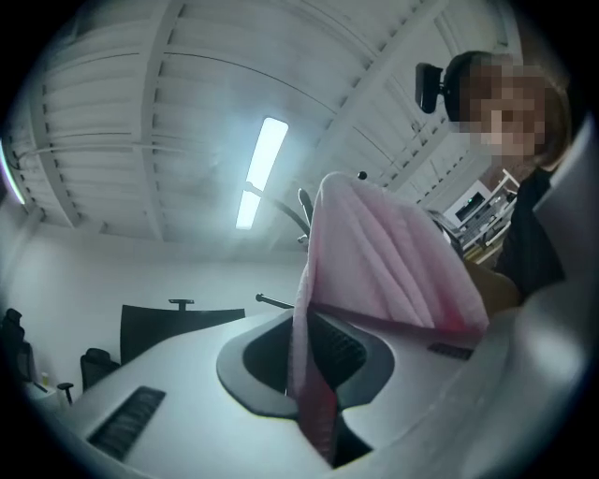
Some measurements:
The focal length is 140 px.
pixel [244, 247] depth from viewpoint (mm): 2263
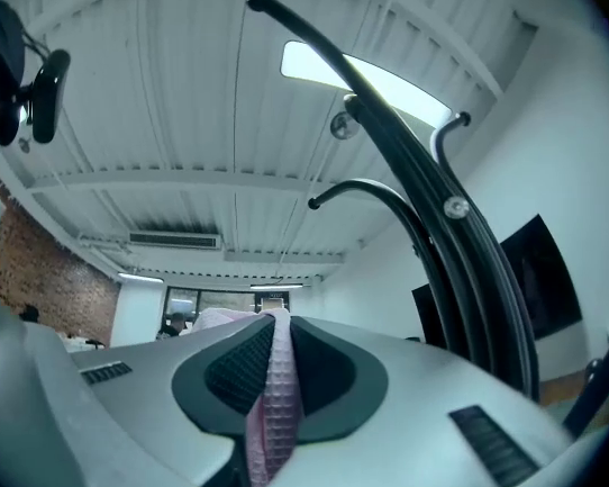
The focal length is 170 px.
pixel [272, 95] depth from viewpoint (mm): 963
